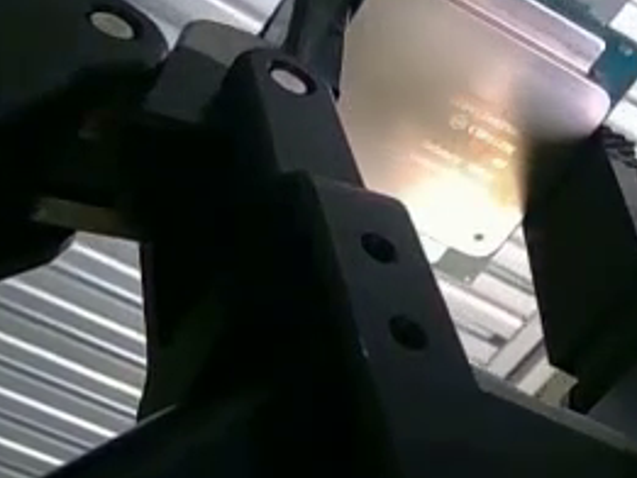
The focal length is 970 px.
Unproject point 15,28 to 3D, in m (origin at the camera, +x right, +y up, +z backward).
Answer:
(-0.030, 0.021, -0.099)

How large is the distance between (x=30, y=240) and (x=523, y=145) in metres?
0.08

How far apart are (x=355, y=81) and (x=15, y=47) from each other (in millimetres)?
57

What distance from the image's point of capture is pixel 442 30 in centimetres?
13.5

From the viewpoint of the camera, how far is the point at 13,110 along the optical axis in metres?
0.09

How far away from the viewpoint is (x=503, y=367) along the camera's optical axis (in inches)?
21.20

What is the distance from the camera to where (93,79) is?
99 millimetres

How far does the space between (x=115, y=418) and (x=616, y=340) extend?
0.49 m

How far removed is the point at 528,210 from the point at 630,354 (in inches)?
1.53

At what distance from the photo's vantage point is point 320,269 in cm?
8.2

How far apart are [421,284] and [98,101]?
0.132 feet

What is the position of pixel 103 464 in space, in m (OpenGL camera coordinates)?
(-0.015, -0.015, -0.071)

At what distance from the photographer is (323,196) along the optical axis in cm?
8.9

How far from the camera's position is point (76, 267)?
517 mm

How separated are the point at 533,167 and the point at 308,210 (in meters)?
0.07

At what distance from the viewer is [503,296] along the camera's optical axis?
510 millimetres

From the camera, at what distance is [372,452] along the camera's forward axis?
6.8cm

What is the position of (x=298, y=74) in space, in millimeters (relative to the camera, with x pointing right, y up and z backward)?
(-2, 19, -113)
